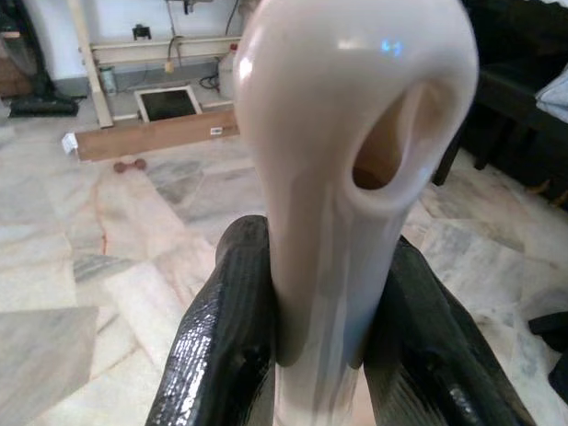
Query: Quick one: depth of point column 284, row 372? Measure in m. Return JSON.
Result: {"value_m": 0.081}
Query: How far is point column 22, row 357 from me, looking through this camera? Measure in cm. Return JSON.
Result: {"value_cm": 82.4}
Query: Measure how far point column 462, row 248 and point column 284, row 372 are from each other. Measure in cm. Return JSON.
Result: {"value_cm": 123.1}
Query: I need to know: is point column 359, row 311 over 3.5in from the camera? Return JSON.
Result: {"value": false}
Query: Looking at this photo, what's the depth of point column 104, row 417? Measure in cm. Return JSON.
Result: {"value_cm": 75.1}
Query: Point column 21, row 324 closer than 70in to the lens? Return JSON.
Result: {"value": true}
